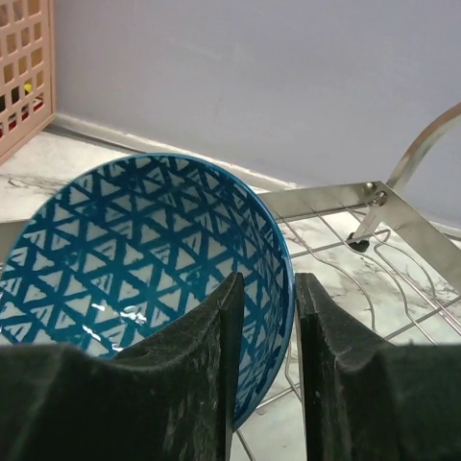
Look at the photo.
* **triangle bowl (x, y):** (122, 258)
